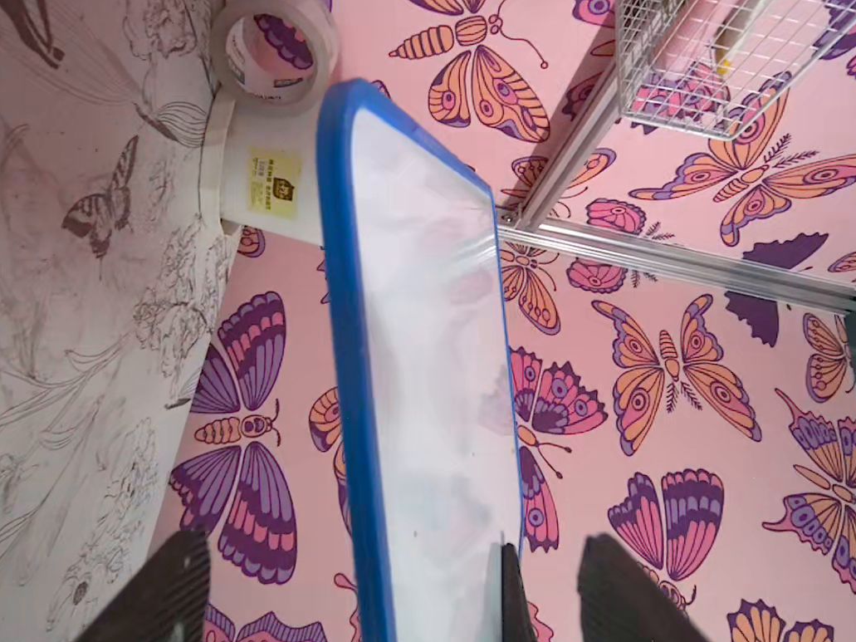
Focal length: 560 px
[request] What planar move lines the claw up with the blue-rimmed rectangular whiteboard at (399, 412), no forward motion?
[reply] 0 millimeters right, then 6 millimeters up
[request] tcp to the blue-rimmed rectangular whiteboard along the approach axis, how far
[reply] 29 millimeters
